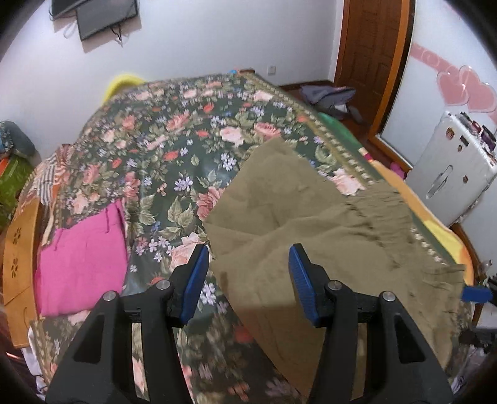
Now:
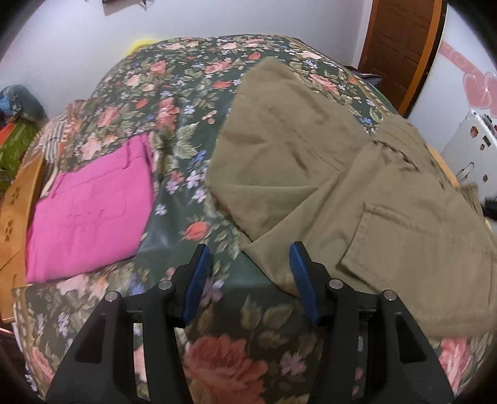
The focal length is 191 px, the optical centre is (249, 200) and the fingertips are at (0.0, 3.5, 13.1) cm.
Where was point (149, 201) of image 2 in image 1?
[125, 261]
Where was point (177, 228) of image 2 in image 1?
[144, 281]
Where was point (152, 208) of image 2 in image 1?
[128, 266]
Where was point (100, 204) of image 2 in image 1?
[93, 259]
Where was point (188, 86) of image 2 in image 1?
[146, 156]
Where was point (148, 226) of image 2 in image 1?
[126, 279]
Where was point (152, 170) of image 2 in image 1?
[125, 236]
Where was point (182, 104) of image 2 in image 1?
[142, 176]
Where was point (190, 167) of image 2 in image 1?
[151, 234]
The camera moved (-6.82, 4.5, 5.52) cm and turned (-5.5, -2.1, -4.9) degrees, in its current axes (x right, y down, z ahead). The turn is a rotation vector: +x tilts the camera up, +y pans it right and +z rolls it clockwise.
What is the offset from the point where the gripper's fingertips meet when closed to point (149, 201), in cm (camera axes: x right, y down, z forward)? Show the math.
Match in image 1: (125, 261)
Lens distortion: too large to triangulate
Depth ≈ 16.2 cm
Right of the camera ≈ -9.4 cm
Down from the camera ≈ 0.1 cm
From the fingertips = (right, down, depth) − fingertips = (-9.4, 0.1, 16.2) − (0.0, 3.5, 13.1) = (-9.4, -3.4, 3.1) cm
Would closing now pinch that exact spot? no
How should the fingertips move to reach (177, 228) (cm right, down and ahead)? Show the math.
Match in image 1: (144, 281)
Lens distortion: too large to triangulate
Depth ≈ 14.9 cm
Right of the camera ≈ -6.0 cm
Down from the camera ≈ 2.4 cm
From the fingertips = (right, down, depth) − fingertips = (-6.0, 2.4, 14.9) − (0.0, 3.5, 13.1) = (-6.0, -1.1, 1.8) cm
Would closing now pinch that exact spot? no
